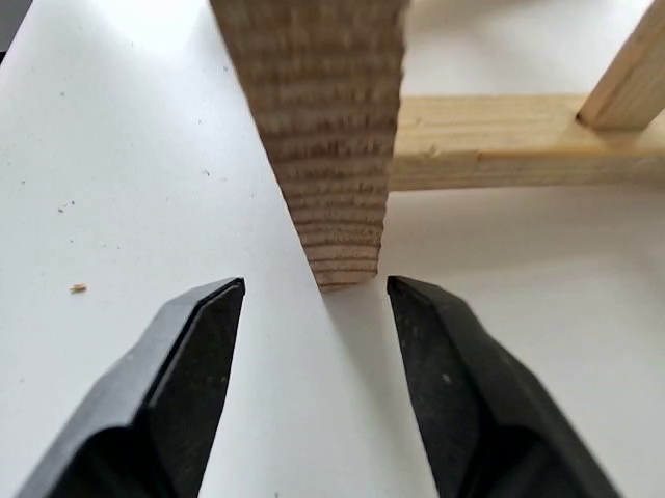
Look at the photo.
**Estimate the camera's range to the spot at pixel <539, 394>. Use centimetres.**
5.8 centimetres

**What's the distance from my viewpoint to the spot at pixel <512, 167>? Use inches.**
4.4 inches

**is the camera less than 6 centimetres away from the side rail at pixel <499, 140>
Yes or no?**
no

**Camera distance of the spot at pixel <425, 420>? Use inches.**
3.0 inches

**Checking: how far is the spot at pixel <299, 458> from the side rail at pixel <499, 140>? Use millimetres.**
122 millimetres

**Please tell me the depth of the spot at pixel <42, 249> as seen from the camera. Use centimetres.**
13.4 centimetres

